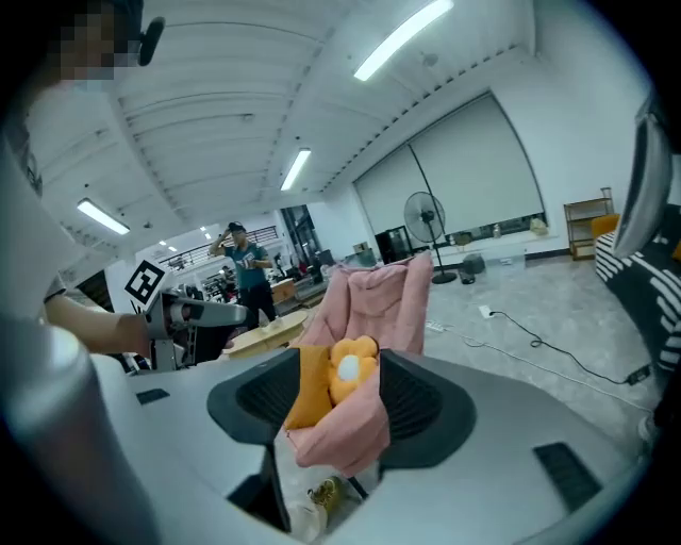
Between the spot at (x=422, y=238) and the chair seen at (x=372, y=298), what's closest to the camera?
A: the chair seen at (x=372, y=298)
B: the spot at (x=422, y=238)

A

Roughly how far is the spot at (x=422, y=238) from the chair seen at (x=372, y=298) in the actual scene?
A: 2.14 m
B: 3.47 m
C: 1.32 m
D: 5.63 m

A

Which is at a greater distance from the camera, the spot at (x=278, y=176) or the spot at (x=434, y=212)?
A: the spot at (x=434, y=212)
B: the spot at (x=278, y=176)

B

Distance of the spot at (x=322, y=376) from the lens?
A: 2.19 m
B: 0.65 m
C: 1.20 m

B

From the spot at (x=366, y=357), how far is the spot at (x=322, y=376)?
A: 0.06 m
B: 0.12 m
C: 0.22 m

C

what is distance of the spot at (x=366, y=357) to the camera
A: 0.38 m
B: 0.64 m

B

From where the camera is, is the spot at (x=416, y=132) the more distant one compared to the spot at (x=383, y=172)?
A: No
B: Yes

A

